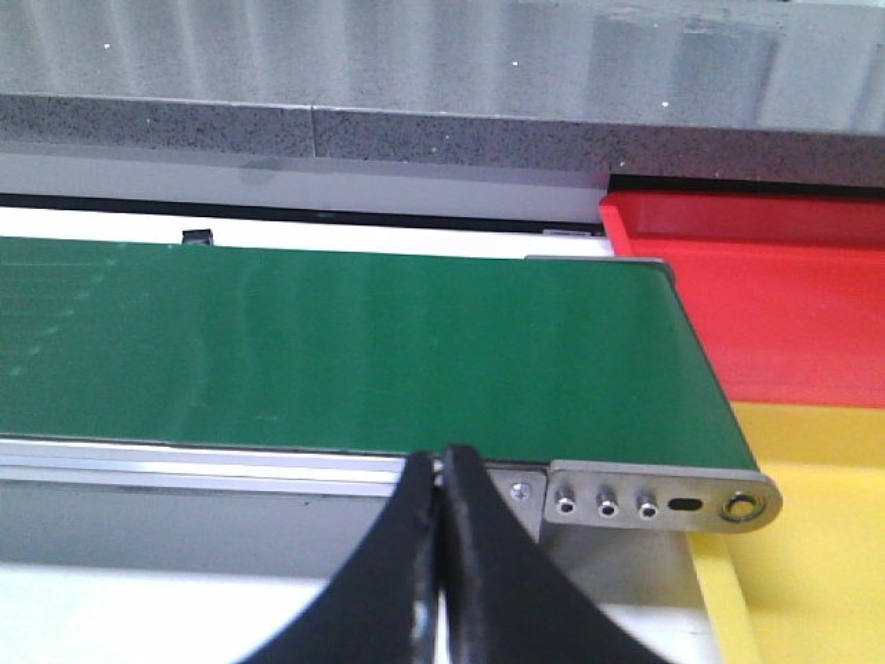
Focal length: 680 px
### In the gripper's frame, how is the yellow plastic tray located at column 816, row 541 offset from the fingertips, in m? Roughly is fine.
right by 0.16 m / down by 0.13 m / forward by 0.15 m

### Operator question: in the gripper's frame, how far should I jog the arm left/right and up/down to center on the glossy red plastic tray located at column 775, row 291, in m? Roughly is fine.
right by 0.23 m / down by 0.08 m

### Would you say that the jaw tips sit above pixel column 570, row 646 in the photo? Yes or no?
yes

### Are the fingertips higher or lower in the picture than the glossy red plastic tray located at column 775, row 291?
lower

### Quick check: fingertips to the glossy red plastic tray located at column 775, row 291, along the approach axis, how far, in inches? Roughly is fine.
around 14 in

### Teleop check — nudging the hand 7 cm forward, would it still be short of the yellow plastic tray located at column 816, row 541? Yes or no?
yes

